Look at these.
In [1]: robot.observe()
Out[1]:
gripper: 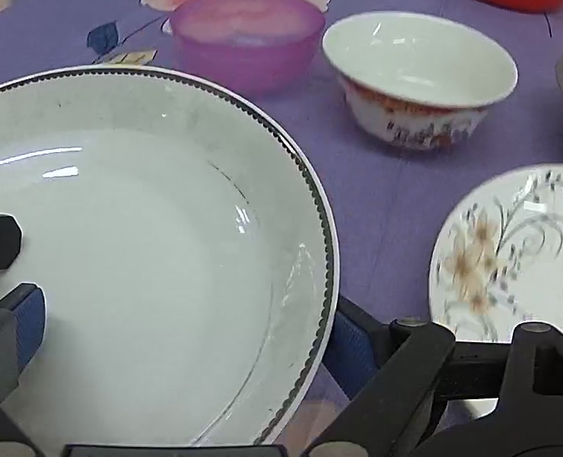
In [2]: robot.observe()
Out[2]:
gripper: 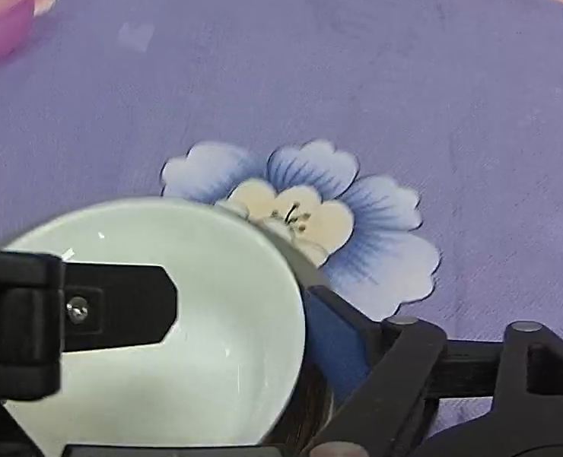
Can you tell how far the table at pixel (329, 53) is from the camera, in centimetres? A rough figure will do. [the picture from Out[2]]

Its depth is about 37 cm.

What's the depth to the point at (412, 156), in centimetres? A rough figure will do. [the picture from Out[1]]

Around 31 cm.

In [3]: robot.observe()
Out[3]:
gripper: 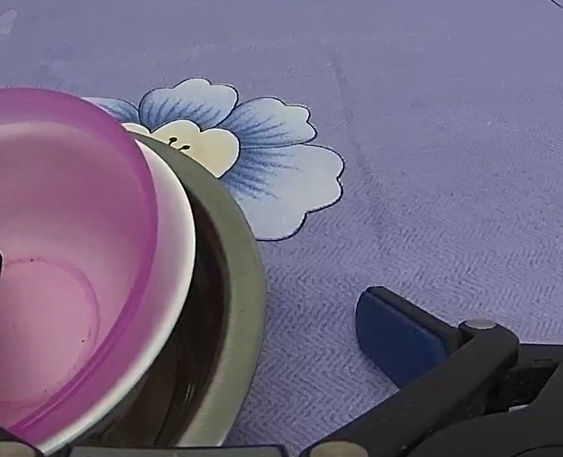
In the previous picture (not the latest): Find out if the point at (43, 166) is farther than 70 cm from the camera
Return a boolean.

False

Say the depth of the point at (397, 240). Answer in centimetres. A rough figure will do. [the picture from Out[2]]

Around 25 cm.

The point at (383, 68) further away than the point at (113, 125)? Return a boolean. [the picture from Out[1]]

True

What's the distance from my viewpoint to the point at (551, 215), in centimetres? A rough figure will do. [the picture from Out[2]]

25 cm or so.

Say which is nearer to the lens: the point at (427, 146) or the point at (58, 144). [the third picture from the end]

The point at (58, 144) is nearer.

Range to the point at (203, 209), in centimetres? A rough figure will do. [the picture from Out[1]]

Depth: 16 cm.

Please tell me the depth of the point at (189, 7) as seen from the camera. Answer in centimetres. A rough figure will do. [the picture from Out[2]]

Approximately 44 cm.

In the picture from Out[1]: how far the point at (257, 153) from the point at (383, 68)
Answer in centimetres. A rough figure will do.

Around 21 cm, point to point.

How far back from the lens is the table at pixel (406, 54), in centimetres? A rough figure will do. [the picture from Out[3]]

Looks like 27 cm.

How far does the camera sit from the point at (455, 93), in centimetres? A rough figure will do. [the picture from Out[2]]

The point at (455, 93) sits about 33 cm away.

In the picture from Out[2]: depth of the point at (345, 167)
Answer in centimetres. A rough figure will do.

That's 28 cm.

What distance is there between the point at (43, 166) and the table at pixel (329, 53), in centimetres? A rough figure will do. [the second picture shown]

Around 20 cm, point to point.

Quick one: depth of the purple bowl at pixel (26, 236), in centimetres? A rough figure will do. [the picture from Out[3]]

Approximately 14 cm.

